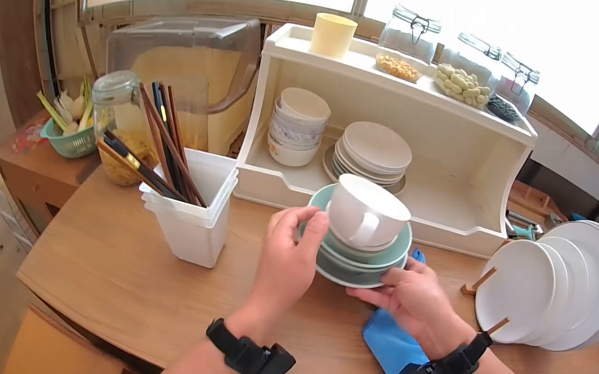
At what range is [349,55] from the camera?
50.9cm

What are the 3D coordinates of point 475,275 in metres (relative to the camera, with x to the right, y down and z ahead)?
(0.343, 0.167, 0.459)

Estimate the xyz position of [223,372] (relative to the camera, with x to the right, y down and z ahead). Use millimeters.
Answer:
(-80, 182, 232)

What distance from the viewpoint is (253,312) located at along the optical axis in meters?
0.26

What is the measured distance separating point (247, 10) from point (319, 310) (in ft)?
2.20

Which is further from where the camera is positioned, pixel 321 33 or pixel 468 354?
pixel 321 33

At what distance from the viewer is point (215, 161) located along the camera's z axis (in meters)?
0.37

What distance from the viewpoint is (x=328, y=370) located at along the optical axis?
32.2 cm

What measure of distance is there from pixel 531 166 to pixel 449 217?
59.8cm

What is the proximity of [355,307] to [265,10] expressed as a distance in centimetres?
66.1

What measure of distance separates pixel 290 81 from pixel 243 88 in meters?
0.14

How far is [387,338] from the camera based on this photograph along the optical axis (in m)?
0.34

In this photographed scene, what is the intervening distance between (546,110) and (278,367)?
861 mm

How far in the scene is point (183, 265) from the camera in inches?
15.90

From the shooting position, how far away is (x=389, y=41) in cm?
46.6

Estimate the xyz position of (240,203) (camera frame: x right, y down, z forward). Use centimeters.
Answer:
(-11.2, 3.1, 53.2)

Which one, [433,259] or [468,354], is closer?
[468,354]

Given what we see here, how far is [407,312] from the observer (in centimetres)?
28.6

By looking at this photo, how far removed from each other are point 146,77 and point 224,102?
22.0 centimetres

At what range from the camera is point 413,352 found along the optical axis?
0.30 meters
